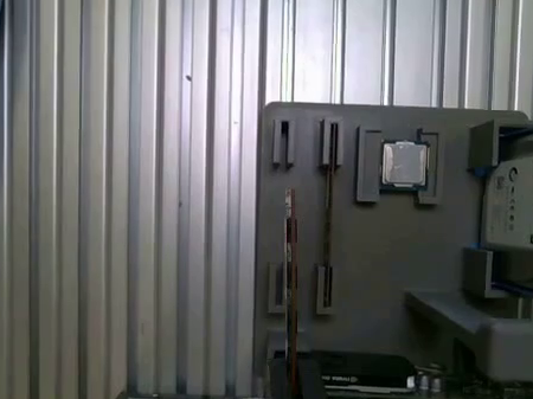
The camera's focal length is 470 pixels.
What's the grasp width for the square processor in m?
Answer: 0.034 m
